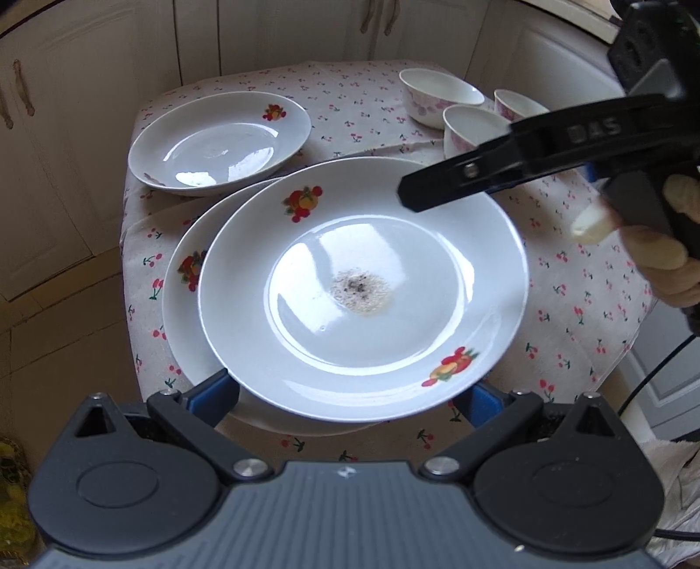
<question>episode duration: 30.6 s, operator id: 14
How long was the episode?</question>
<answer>30.6 s</answer>
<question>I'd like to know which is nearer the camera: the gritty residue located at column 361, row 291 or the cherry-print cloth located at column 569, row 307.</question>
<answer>gritty residue</answer>
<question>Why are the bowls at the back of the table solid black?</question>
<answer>They aren't, they're mostly white.</answer>
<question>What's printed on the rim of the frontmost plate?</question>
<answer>It has colorful fruit motifs in red, orange and yellow.</answer>
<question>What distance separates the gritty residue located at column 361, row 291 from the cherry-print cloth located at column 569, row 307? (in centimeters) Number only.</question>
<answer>18.7</answer>
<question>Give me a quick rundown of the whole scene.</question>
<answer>A black gripper is at a white plate with a dirty patch in its middle, over a table covered with a printed cloth. More white plates and a few bowls sit on the table, with pale cabinets behind. A gloved hand holds another black gripper device on the right.</answer>
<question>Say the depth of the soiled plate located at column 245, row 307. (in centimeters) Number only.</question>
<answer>17.4</answer>
